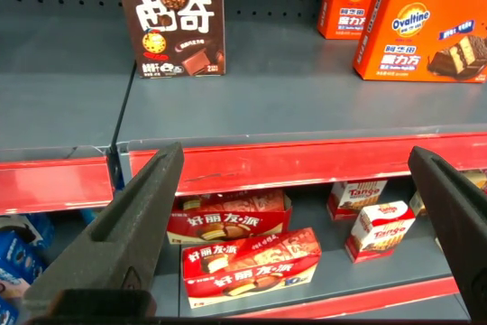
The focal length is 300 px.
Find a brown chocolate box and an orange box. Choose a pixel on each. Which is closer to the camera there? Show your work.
Brown chocolate box: pixel (175, 26), depth ≈ 28.2 cm
Orange box: pixel (432, 40), depth ≈ 32.4 cm
Compare the depths: 28.2 < 32.4
Closer: brown chocolate box
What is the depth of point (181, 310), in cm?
50.6
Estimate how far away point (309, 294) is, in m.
0.552
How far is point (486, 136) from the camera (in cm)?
30.0
